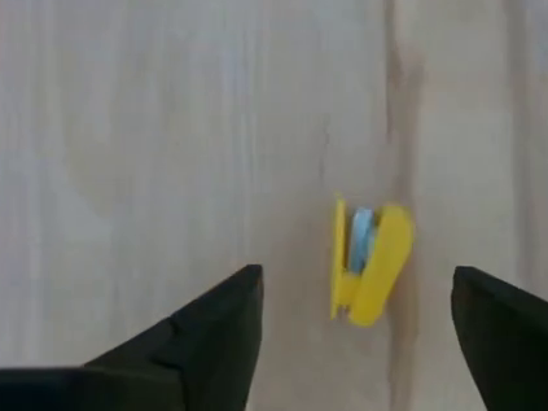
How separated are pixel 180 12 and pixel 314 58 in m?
0.05

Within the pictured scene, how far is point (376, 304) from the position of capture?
0.14m

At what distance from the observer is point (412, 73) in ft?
0.49

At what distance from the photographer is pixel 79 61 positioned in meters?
0.15

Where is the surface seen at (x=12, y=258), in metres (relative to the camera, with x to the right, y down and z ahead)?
(-0.085, 0.017, 0.145)

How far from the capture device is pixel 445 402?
13.8 cm

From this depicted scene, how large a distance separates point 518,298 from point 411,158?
7.6 cm

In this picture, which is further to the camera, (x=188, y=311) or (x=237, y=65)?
(x=237, y=65)

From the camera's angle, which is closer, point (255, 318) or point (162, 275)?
point (255, 318)

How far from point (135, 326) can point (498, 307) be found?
0.11m

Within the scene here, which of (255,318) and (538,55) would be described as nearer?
(255,318)

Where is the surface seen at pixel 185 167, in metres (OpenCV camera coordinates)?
(-0.030, -0.013, 0.147)

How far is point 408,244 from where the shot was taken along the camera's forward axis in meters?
0.13

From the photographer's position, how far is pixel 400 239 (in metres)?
0.13

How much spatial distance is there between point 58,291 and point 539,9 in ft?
0.66

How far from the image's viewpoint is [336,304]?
0.458 feet

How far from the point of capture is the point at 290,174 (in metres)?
0.15

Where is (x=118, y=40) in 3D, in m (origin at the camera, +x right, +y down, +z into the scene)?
(-0.054, -0.058, 0.152)

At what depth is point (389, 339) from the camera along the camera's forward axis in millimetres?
140

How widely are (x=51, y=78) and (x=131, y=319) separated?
8.7 cm

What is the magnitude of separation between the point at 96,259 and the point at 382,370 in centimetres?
10.3
